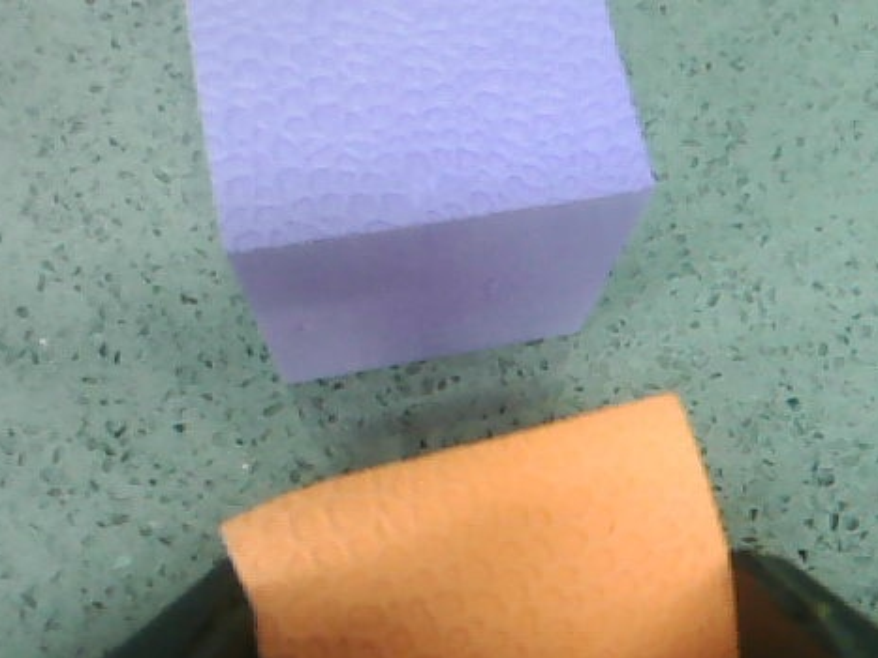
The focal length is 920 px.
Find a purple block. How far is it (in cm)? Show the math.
Position in the image: (429, 164)
Endpoints: (214, 195), (638, 126)
Size in the image = sqrt((638 - 214)**2 + (195 - 126)**2) = 430 px
Real size ~ 6.0 cm
Depth = focal length * real size / size in the image = 920 * 6.0 / 430 = 12.8 cm
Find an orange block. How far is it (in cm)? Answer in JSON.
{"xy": [495, 621], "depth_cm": 10.6}
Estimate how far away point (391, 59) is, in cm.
13.3
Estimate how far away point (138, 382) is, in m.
0.178
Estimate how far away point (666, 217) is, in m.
0.198
